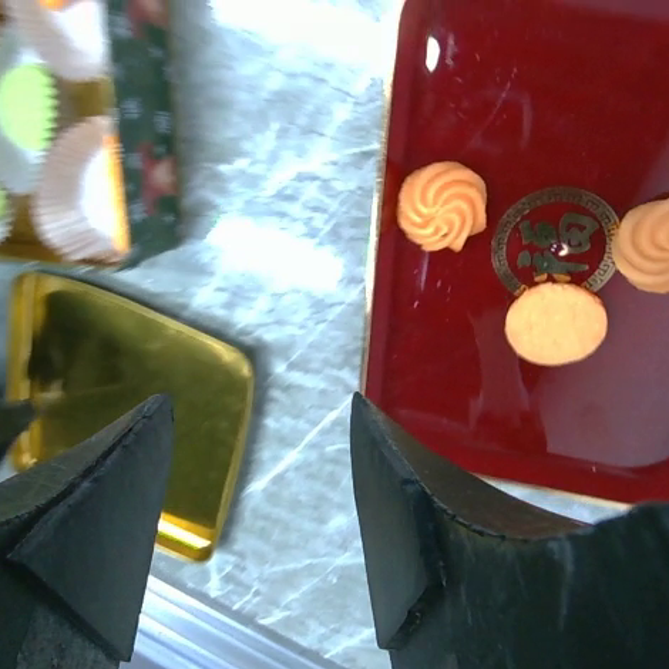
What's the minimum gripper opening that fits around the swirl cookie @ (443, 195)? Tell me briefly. 1.5 inches
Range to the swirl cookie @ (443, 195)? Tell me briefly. Approximately 10.0 inches.
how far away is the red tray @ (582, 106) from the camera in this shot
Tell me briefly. About 9.2 inches.
